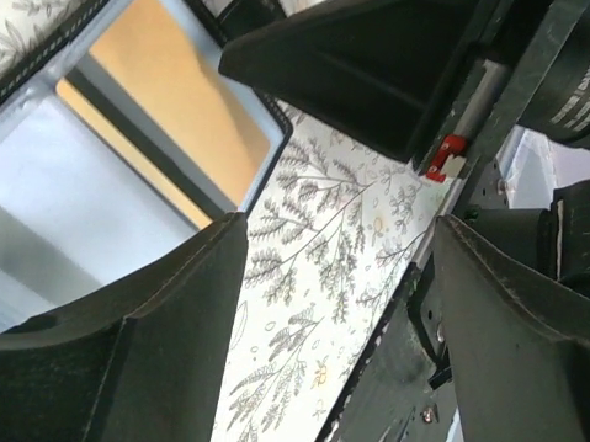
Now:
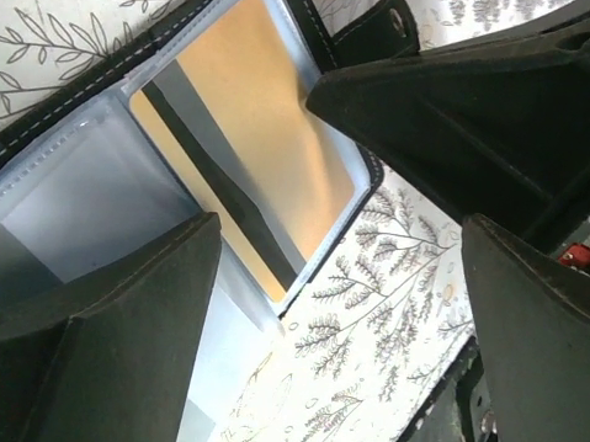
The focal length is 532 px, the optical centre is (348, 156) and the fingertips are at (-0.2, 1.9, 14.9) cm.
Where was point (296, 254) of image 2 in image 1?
[226, 200]
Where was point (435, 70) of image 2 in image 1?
[314, 21]
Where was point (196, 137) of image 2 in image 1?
[122, 111]
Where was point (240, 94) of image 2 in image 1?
[152, 73]
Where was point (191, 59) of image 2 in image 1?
[103, 48]
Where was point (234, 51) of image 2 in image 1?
[139, 38]
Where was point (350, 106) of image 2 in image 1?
[253, 65]
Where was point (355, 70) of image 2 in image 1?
[251, 35]
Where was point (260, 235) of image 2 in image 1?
[191, 188]
